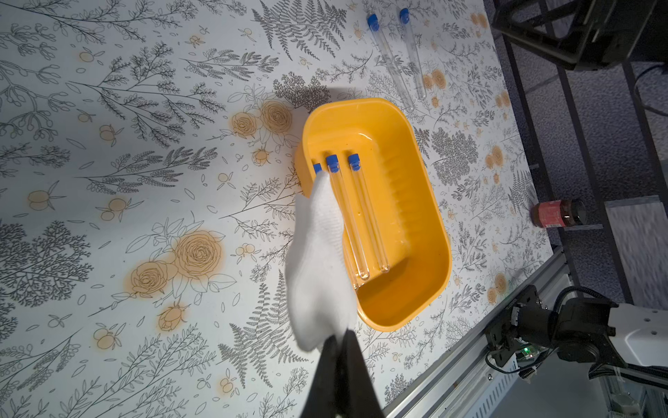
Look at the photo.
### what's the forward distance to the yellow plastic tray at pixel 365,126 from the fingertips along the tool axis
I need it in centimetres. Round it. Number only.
29

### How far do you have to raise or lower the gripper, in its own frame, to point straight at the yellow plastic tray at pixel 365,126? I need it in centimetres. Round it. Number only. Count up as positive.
3

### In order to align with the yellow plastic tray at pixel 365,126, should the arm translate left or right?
right

